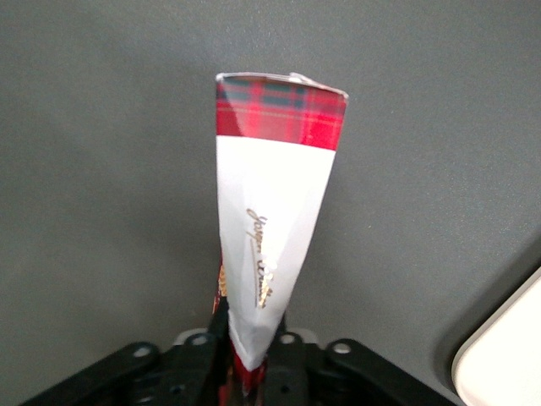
Input: Tell me how far into the scene the tray located at (508, 354) sits, measured from the camera.
Output: 230 millimetres, roughly.
Input: In this picture, how far from the camera is the box located at (270, 211)?
Output: Around 96 millimetres.
Input: The surface at (434, 124) — depth?
Output: Maybe 197 millimetres.
Input: Need to know the nearer one: the surface at (44, 14) or the surface at (230, 308).
Output: The surface at (230, 308), I think.
